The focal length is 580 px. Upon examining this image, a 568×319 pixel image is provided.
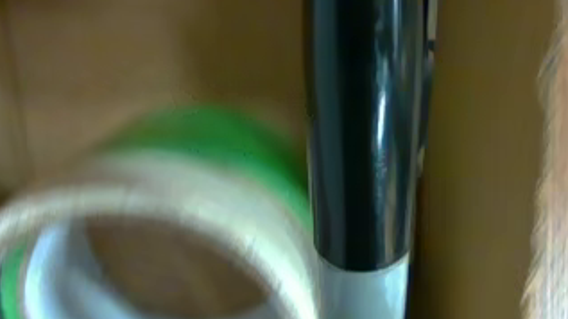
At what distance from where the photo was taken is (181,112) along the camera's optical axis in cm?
19.7

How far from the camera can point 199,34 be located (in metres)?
0.190

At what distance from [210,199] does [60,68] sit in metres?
0.087

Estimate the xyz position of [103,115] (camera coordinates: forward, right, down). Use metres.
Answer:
(0.198, -0.057, -0.014)

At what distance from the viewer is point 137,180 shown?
136 millimetres

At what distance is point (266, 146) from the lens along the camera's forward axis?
7.55 inches

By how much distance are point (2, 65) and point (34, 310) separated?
0.249ft

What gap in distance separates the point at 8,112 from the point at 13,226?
0.079 m

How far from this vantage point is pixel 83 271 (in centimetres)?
20.4

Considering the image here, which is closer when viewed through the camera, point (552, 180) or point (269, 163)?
point (269, 163)

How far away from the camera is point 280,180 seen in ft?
0.572

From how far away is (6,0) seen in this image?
18.8 cm

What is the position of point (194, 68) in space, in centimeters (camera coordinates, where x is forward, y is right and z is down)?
(19.3, -2.8, -2.9)

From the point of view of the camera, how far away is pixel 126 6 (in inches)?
7.40

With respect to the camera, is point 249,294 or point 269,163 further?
point 249,294

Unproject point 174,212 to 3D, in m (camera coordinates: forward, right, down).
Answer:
(0.130, -0.023, 0.011)

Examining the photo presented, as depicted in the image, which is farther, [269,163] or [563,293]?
[563,293]

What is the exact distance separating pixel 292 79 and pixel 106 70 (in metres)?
0.059

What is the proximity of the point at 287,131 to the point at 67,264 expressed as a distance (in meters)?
0.081

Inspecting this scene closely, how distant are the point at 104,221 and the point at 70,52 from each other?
57 millimetres

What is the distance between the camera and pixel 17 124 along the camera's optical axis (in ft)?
0.653
